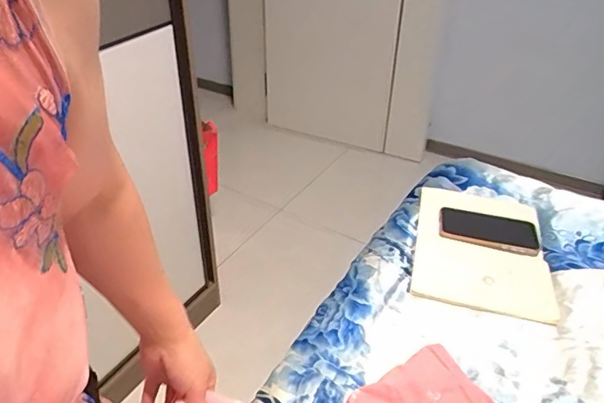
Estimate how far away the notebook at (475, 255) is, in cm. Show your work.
Opposite edges: (409, 287), (561, 312)
Real size ≈ 27.8 cm
Apparent size = sqrt((561 - 409)^2 + (312 - 287)^2) = 154 px
Focal length ≈ 480 px
Depth = focal length * real size / apparent size = 480 * 27.8 / 154 = 86.6 cm
